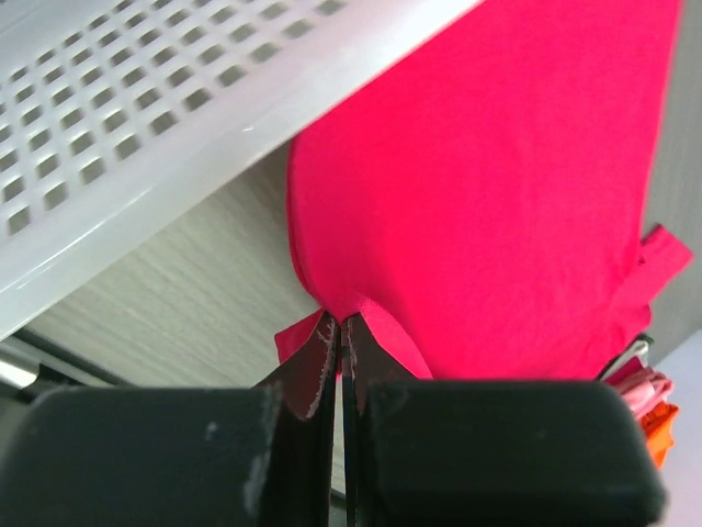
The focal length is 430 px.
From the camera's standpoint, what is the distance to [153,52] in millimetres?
123

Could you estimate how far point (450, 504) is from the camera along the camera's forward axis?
0.03m

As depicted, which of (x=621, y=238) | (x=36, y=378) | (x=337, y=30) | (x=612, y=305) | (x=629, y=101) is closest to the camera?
(x=337, y=30)

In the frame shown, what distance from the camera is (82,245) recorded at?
0.328 feet

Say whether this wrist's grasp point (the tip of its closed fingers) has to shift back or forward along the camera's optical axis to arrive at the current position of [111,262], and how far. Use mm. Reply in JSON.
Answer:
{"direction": "back", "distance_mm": 45}

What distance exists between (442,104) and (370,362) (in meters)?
0.20

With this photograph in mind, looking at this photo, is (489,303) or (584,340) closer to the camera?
(489,303)

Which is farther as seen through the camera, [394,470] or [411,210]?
[411,210]

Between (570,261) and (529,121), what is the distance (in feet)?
0.62

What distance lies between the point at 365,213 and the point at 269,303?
0.08 meters

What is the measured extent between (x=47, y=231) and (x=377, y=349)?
83 millimetres

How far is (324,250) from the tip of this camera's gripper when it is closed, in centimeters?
12.2

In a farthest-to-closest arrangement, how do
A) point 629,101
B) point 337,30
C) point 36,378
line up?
point 629,101, point 36,378, point 337,30

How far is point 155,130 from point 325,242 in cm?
16.2

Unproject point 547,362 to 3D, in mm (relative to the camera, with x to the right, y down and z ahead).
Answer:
(238, 118, 521)

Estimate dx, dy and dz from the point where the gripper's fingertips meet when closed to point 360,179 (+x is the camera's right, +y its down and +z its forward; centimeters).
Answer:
(0.8, -6.9, 10.6)

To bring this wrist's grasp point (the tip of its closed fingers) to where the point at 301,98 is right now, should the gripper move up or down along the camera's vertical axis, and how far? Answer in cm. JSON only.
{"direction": "up", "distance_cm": 5.9}

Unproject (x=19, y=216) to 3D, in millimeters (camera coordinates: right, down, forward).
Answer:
(-83, -12, 106)

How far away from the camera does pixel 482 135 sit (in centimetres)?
28.3

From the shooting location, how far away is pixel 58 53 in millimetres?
138

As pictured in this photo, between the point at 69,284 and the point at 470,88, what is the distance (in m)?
0.24

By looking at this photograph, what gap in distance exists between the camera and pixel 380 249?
29.1cm

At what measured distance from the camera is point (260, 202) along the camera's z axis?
0.24 m

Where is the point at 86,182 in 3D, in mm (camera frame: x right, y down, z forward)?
(-66, -21, 105)

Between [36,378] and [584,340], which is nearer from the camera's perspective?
[36,378]

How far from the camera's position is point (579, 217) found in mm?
396

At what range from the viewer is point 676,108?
0.38 metres
